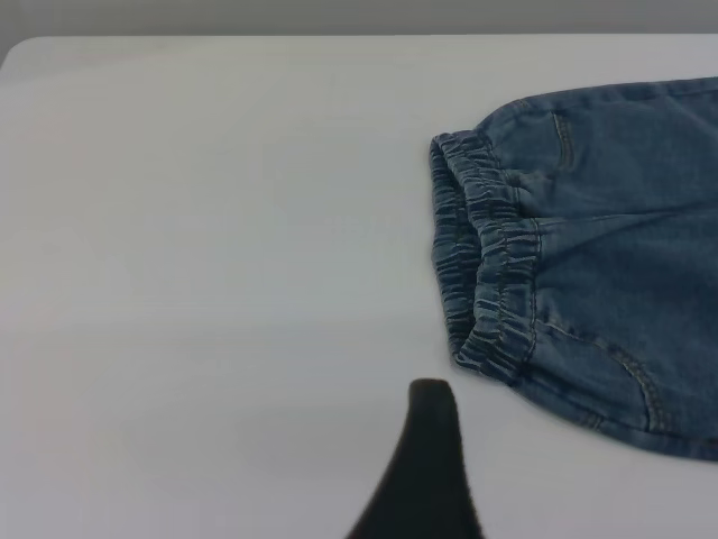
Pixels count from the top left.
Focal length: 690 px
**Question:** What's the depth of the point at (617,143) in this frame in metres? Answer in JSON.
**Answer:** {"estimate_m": 0.612}

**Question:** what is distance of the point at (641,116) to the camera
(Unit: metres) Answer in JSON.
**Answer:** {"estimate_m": 0.631}

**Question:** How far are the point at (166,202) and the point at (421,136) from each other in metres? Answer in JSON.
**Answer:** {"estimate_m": 0.232}

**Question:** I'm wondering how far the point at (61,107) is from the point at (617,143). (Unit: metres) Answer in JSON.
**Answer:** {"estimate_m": 0.506}

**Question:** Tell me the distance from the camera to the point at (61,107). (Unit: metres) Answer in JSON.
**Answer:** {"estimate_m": 0.641}

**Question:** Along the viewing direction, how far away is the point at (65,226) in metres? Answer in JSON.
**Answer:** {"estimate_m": 0.558}

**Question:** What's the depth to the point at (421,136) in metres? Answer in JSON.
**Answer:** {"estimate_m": 0.625}

